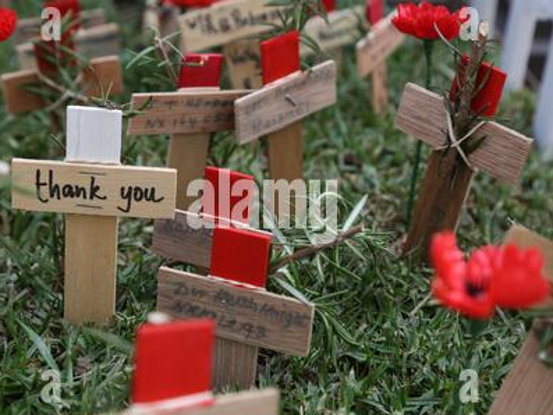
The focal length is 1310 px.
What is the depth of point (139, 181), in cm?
96.0
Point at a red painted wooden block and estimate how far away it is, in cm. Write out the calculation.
Location: (173, 359)
Edges: (133, 398), (213, 322)
Apparent size = √((213 − 133)² + (398 − 322)²) = 110 px
True size ≈ 6.7 cm
Depth = focal length × true size ÷ apparent size = 1310 × 6.7 ÷ 110 = 79.8 cm
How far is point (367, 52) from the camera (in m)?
1.38
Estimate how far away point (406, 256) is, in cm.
114.8
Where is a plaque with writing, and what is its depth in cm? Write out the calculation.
Location: (94, 188)
Edges: (13, 183), (174, 194)
Apparent size = √((174 − 13)² + (194 − 183)²) = 161 px
True size ≈ 11.9 cm
Depth = focal length × true size ÷ apparent size = 1310 × 11.9 ÷ 161 = 96.8 cm
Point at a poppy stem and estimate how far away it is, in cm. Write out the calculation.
Location: (419, 142)
Edges: (408, 226), (431, 41)
Apparent size = √((431 − 408)² + (226 − 41)²) = 186 px
True size ≈ 15.7 cm
Depth = focal length × true size ÷ apparent size = 1310 × 15.7 ÷ 186 = 110.6 cm
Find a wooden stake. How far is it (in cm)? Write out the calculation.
Location: (91, 205)
Edges: (91, 107), (94, 322)
Apparent size = √((94 − 91)² + (322 − 107)²) = 215 px
True size ≈ 15.7 cm
Depth = focal length × true size ÷ apparent size = 1310 × 15.7 ÷ 215 = 95.7 cm
